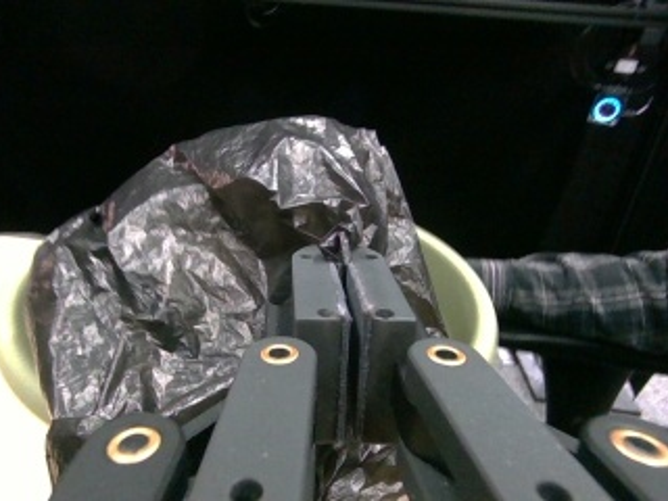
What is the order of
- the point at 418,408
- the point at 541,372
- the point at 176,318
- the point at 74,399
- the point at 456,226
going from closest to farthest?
the point at 418,408 → the point at 74,399 → the point at 176,318 → the point at 541,372 → the point at 456,226

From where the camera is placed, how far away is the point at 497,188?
1397 mm

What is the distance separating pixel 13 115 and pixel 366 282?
168.4 centimetres

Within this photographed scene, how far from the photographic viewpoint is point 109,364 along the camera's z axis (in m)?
0.105

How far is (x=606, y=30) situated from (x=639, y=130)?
0.266m

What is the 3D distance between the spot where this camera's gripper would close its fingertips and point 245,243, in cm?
4.1

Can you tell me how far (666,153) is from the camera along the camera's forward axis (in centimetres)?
116.9

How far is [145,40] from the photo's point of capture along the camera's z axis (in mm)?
1235

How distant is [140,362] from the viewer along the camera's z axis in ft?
0.351

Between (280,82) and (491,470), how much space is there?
4.369ft

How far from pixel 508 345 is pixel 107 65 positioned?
4.302 feet

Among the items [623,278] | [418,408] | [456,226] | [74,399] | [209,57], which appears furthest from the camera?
[456,226]

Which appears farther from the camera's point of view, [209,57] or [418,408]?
[209,57]

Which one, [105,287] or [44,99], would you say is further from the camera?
[44,99]

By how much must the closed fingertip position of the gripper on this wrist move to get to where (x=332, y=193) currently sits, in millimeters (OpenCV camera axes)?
(0, -25, 25)

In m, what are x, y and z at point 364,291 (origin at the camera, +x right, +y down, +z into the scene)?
(0.006, 0.008, 0.092)

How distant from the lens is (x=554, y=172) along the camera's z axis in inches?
53.86

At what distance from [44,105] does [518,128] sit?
4.660 ft

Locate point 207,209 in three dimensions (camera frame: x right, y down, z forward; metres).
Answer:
(-0.042, -0.014, 0.148)

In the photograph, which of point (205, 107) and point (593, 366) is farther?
point (205, 107)

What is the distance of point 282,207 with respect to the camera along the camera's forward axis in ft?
0.434

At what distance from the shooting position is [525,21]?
1.178m

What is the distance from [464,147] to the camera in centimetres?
134.2

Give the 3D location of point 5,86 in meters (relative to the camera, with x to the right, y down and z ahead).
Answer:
(-1.021, -0.510, 1.314)

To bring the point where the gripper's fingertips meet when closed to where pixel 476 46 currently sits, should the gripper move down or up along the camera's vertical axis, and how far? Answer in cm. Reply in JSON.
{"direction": "up", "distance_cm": 53.7}

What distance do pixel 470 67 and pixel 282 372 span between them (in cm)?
132.6

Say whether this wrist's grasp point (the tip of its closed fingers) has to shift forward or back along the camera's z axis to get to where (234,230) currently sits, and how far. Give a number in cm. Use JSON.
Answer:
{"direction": "forward", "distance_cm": 3.1}
